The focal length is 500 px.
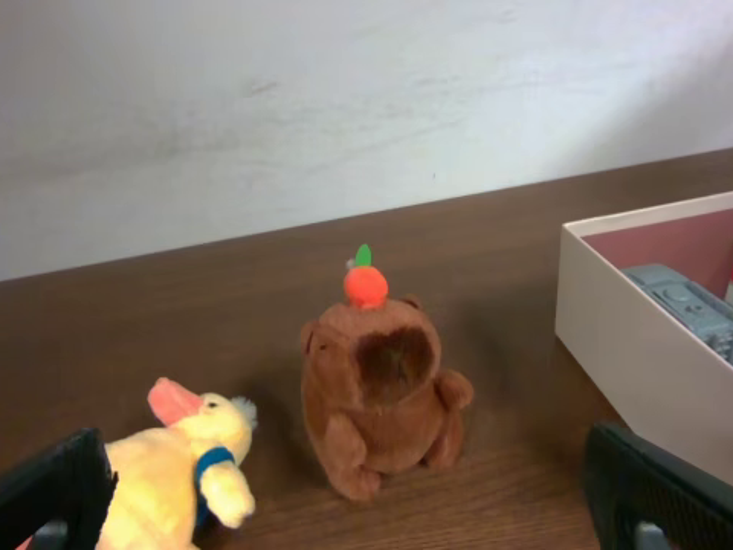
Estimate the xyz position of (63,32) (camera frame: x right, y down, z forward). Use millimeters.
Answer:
(-312, -249, 496)

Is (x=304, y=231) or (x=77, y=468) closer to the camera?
(x=77, y=468)

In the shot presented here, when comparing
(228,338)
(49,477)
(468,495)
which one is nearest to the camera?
(49,477)

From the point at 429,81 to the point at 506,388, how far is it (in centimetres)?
37.1

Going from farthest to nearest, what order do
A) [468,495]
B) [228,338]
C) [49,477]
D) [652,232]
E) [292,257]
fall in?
[292,257]
[228,338]
[652,232]
[468,495]
[49,477]

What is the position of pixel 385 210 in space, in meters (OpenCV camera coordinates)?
(0.024, -0.082, 0.629)

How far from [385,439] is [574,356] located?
0.168 metres

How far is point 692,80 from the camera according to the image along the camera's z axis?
596mm

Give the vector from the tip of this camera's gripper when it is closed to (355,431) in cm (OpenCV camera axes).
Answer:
(-0.2, 4.8, 16.5)

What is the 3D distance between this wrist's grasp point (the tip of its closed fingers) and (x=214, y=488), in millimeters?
175

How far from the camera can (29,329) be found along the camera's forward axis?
0.497 m

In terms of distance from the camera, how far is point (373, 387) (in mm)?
244

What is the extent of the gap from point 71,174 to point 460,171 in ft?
1.519

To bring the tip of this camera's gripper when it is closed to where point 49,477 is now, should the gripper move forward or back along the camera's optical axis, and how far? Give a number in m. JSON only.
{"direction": "back", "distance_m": 0.020}

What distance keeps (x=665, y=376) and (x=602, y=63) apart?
0.452m

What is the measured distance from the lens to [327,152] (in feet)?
1.923

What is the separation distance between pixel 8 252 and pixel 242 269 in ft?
1.032

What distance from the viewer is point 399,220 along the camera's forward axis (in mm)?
595

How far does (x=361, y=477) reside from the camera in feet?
0.903

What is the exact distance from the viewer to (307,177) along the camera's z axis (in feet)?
1.964

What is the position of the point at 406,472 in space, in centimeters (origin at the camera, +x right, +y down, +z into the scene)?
(2.4, 11.6, 29.2)

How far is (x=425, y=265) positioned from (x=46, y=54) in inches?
17.75

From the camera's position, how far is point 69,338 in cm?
46.9

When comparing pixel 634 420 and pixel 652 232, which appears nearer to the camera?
pixel 634 420

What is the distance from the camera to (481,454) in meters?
0.297

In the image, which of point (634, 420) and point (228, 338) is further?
point (228, 338)

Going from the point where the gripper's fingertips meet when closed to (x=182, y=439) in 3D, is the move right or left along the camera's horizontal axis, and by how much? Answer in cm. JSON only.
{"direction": "left", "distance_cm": 9.8}
